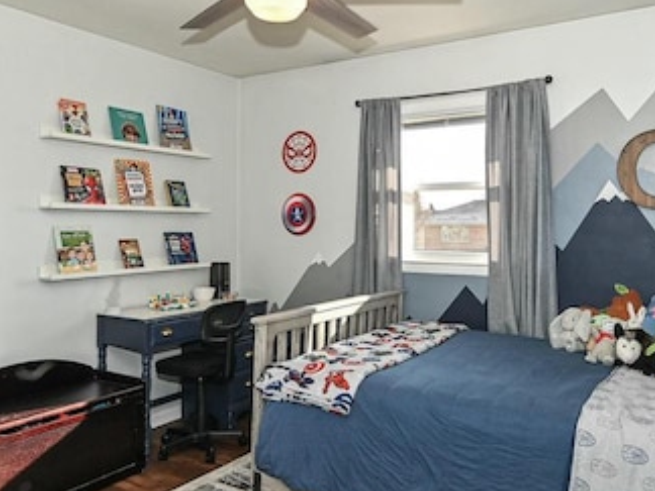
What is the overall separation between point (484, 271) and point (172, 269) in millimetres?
2113

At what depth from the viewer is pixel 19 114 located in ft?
11.0

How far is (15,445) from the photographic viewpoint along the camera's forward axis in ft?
9.04

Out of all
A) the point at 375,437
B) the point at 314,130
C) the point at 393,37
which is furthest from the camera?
the point at 314,130

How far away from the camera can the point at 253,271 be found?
473cm

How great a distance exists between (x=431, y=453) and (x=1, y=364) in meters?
2.36

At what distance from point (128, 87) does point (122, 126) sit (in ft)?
0.92

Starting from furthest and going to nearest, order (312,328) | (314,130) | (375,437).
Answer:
1. (314,130)
2. (312,328)
3. (375,437)

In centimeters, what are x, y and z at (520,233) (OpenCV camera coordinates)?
(113, -7, 344)

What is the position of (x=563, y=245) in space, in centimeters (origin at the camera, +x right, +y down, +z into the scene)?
(137, 0, 341)

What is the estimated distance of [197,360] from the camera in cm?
361

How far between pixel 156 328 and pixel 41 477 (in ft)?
3.13

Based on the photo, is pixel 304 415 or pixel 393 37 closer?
pixel 304 415

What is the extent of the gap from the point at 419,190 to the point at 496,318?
997 mm

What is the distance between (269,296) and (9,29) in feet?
8.01

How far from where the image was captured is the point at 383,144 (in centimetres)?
396

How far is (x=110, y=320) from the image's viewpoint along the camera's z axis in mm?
3679

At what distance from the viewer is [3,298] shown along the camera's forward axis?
3.29 metres

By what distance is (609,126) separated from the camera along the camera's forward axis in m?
3.25

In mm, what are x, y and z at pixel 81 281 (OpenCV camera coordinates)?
(-1476, 214, 3682)

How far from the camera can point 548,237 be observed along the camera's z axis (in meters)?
3.37

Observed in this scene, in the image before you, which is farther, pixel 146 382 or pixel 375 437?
pixel 146 382
